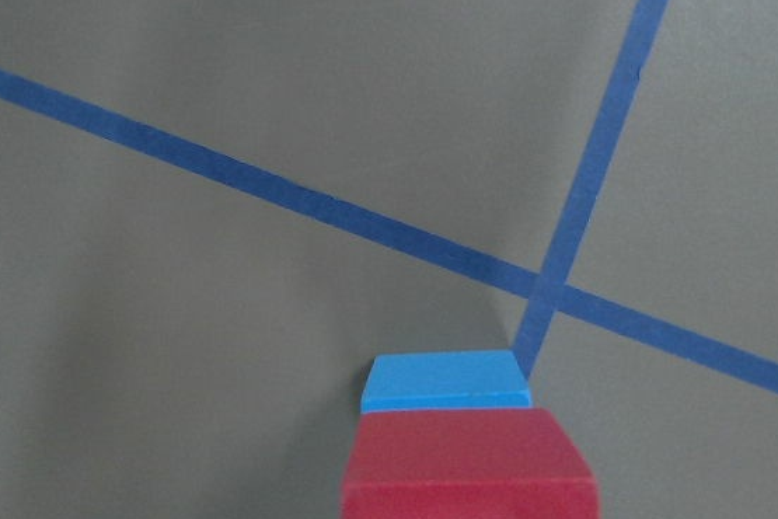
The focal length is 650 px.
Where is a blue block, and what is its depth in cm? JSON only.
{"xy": [461, 379], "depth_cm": 20.3}
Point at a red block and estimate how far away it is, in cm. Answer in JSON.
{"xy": [470, 477], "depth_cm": 12.9}
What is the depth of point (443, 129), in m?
0.231
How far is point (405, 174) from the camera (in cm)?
23.2
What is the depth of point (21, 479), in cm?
24.0
